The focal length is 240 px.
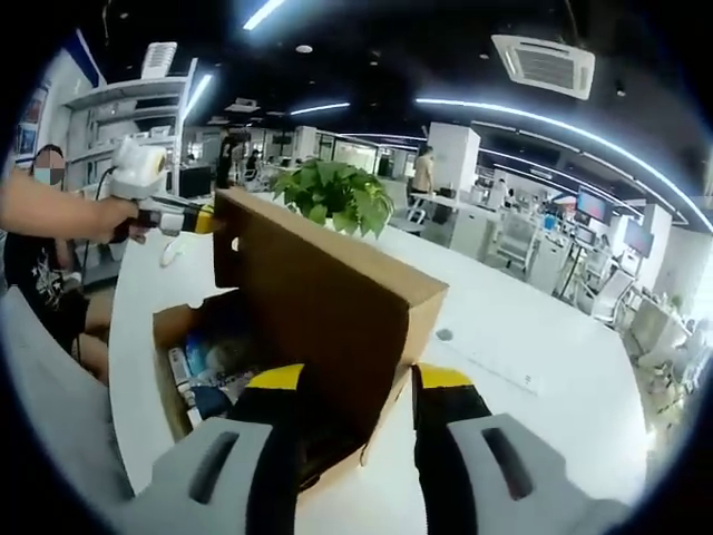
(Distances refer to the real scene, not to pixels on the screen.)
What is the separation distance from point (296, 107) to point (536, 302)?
21.375ft

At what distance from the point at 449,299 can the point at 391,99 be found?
4.89m

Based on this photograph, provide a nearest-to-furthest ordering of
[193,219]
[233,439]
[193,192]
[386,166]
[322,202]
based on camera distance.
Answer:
[233,439]
[193,219]
[322,202]
[193,192]
[386,166]

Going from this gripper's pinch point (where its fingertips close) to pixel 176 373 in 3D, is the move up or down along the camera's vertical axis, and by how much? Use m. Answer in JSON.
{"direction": "down", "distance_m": 0.094}

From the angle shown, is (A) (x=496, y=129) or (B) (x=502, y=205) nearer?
(A) (x=496, y=129)

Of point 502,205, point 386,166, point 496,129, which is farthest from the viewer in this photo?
point 386,166

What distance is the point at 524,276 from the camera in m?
2.40

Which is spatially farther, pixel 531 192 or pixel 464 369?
pixel 531 192

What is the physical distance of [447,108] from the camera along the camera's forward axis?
385.8 cm

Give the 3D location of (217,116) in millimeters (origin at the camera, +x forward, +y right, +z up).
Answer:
(4718, -3872, 4102)

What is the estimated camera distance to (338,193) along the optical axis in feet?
2.01

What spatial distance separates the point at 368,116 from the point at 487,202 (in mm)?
3710

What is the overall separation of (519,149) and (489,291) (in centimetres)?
613.9

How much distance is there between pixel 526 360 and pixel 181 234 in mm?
1170

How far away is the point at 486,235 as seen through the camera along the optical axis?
111.37 inches

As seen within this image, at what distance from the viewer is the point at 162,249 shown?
1.947 ft

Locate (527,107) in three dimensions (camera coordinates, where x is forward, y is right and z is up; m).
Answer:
(2.355, 2.715, 2.494)

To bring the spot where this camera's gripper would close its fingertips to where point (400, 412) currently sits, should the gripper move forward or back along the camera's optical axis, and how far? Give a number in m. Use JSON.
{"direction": "forward", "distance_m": 0.150}

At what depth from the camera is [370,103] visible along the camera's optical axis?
437.8 centimetres

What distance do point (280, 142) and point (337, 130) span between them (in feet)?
5.45

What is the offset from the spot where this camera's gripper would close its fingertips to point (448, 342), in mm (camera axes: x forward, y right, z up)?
(303, 173, -104)

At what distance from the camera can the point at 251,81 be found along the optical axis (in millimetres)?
3404

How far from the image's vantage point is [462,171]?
15.531ft

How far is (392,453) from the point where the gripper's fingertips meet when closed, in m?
0.20

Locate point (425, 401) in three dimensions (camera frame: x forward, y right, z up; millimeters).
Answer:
(75, 26, -52)

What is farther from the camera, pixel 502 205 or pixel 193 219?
pixel 502 205

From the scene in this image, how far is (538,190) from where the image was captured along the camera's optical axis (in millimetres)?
4678
